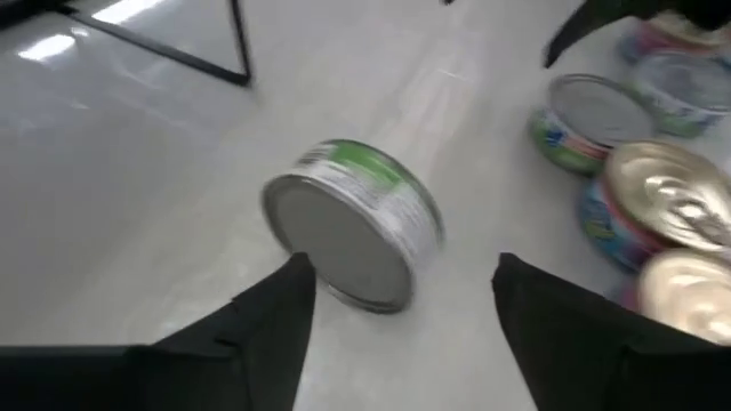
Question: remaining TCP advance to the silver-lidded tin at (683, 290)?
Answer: 7 cm.

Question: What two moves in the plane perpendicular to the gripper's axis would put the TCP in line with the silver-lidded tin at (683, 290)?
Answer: Right: 15 cm, down: 5 cm.

